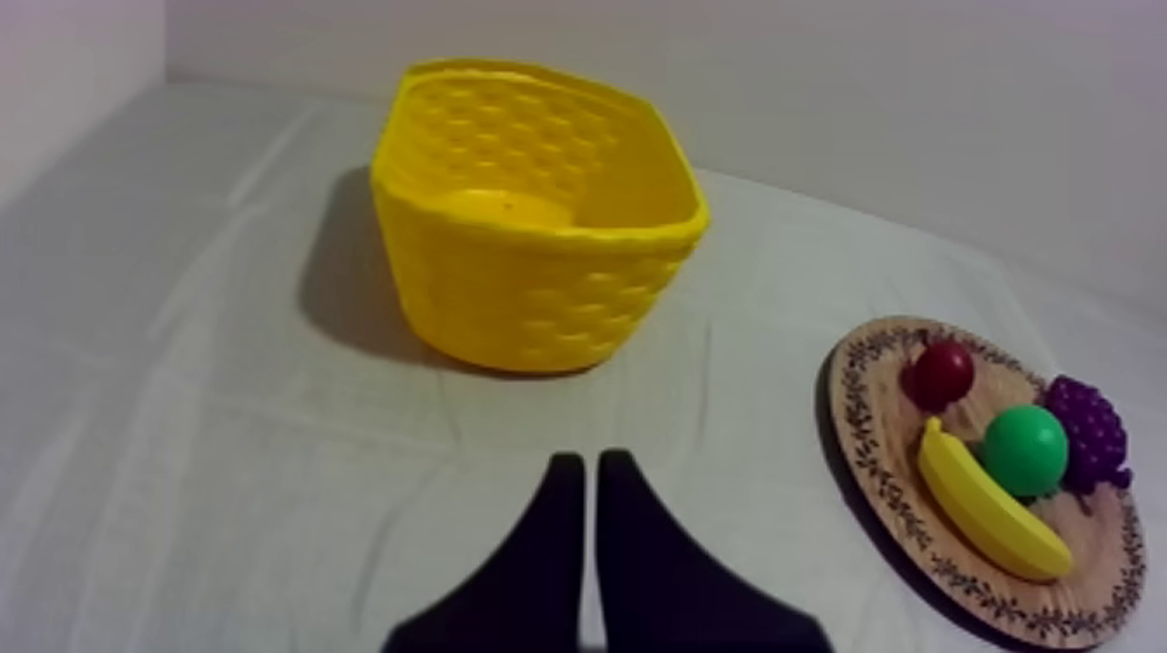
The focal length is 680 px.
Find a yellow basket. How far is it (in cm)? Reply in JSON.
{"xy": [521, 304], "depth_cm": 35.6}
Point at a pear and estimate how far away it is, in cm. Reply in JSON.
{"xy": [1025, 450], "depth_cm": 38.2}
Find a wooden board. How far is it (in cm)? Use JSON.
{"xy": [874, 435], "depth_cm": 42.8}
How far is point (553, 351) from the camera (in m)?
0.388
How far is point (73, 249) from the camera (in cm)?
39.1
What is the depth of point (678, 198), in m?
0.413
